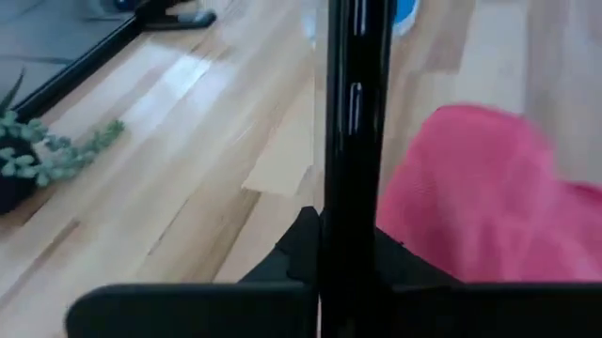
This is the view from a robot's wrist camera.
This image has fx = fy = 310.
Is the surface at (x=477, y=82) less than 10 centimetres from the camera? Return JSON. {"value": false}
how far behind the surface at (x=449, y=223), depth-wise, is the surface at (x=567, y=73) (cm)? Return JSON. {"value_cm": 9.0}
Give me the depth of the surface at (x=471, y=268). Measure in cm. Return JSON. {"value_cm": 13.2}
What distance separates the surface at (x=284, y=192) from the camera (cm)? Return JSON. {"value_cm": 22.3}
Find the real distance, not the image one, between the surface at (x=547, y=238) and the surface at (x=449, y=223). Measure in cm. Return JSON. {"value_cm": 5.5}
How far does the camera sit from the surface at (x=106, y=110) (cm)? Return JSON. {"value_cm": 35.4}
